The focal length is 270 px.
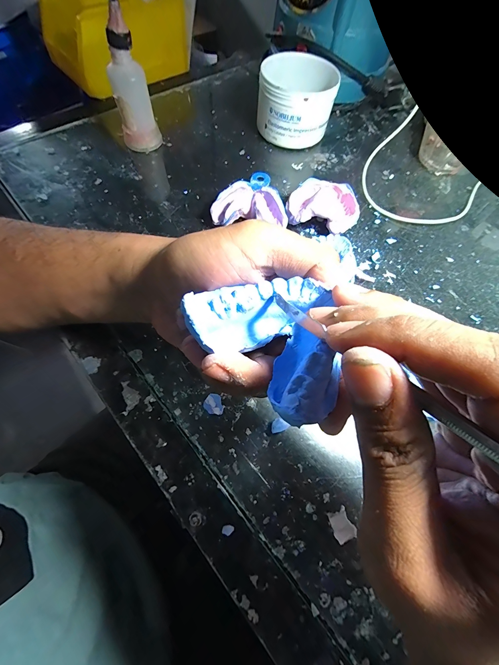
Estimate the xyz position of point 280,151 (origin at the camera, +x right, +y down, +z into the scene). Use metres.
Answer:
(0.039, -0.229, 0.347)

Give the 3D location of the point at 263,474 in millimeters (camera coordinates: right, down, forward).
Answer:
(10, 101, 194)

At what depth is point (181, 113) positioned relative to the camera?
37.2 cm

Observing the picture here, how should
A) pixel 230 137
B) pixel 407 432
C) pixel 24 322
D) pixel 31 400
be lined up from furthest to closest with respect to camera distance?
pixel 31 400 → pixel 230 137 → pixel 24 322 → pixel 407 432

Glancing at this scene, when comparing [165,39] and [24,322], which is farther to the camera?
[165,39]

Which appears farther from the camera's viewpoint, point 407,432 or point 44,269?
point 44,269

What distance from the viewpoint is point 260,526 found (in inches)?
7.23

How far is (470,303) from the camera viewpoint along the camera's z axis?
0.269 metres

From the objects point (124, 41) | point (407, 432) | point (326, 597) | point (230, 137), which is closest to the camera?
point (407, 432)

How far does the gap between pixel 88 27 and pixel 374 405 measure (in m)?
0.503

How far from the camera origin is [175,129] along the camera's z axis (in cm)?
35.9

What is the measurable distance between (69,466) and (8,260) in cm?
32.3

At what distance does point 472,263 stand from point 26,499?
526 mm

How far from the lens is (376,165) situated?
0.345 metres

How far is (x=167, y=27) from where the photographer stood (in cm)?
36.8

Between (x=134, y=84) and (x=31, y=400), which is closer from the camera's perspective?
(x=134, y=84)

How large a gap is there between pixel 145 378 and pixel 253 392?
0.128 meters

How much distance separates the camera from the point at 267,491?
0.189 metres

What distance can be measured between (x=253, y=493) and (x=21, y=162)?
0.419 m

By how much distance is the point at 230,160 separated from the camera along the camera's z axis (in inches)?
13.23

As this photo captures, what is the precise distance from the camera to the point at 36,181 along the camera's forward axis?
0.300 meters

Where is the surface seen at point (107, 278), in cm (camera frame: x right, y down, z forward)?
(-8.6, -3.3, 16.5)

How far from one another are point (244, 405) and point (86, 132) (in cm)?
38.7
